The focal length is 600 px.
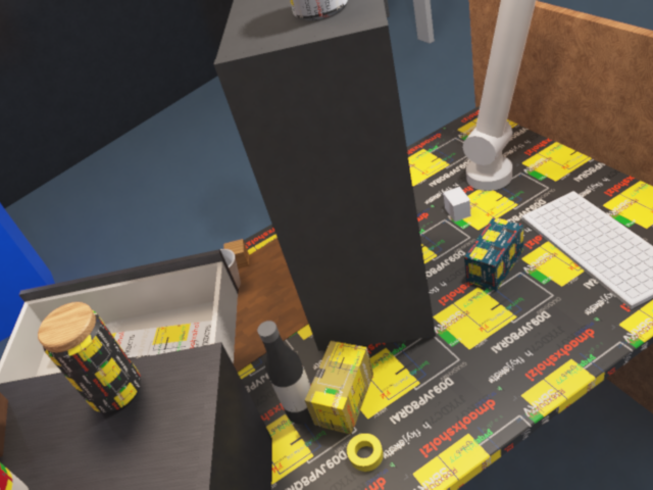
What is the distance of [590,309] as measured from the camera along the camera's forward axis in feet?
3.666

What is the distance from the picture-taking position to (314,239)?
0.977 metres

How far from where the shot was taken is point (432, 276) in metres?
1.257

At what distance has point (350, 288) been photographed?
1.054m

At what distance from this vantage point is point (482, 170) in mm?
1403

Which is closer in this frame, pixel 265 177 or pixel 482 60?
pixel 265 177

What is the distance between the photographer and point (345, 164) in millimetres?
878

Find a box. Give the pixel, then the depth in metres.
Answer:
[494, 253], 1.169 metres

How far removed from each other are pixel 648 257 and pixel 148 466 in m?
0.948

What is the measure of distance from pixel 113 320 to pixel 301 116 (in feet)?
1.921

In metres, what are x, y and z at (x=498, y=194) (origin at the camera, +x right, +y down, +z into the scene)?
(0.389, -0.115, 1.396)

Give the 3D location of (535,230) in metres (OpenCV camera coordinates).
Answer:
(0.434, -0.031, 1.286)

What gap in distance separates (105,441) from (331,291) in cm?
44.2

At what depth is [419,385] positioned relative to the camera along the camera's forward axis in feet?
3.528

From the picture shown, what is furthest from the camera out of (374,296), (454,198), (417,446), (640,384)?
(640,384)

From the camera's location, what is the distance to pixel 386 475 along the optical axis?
968 millimetres

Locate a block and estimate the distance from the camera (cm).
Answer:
(457, 204), 133.0 cm

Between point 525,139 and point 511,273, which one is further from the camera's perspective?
point 525,139

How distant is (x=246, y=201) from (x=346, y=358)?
1904 millimetres
